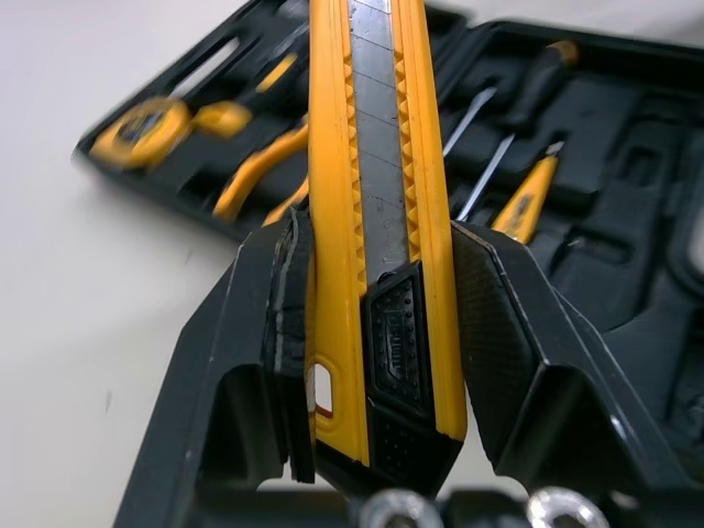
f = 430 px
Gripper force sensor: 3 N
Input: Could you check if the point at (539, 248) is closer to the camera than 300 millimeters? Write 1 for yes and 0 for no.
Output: 1
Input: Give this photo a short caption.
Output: Gripper holding a utility knife over a toolkit
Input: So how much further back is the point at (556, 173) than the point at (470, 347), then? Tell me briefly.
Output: Roughly 151 millimeters farther from the camera.
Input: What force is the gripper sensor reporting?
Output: 3 N
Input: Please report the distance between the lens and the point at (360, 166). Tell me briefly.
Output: Roughly 92 millimeters from the viewpoint.
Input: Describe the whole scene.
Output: A black gripper holds a yellow and black utility knife upright in front of the camera. Behind it, an open black toolbox case with molded slots holds several tools, some with yellow handles. The case rests on a plain white surface.
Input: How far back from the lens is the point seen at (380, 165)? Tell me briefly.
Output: 92 millimeters from the camera.
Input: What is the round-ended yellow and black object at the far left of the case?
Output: It looks like a tape measure.
